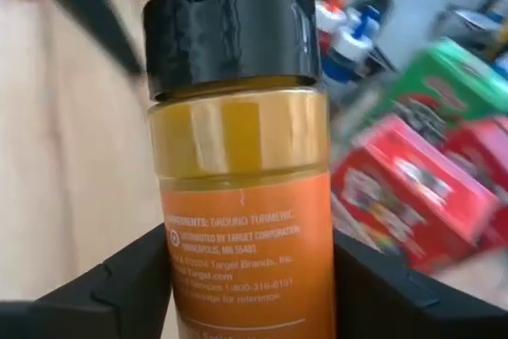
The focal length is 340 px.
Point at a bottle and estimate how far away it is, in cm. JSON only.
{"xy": [237, 117], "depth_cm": 7.1}
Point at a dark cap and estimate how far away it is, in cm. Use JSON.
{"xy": [227, 34], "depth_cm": 7.1}
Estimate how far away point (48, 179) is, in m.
0.256
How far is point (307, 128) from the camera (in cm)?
7.6
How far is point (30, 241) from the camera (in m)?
0.229
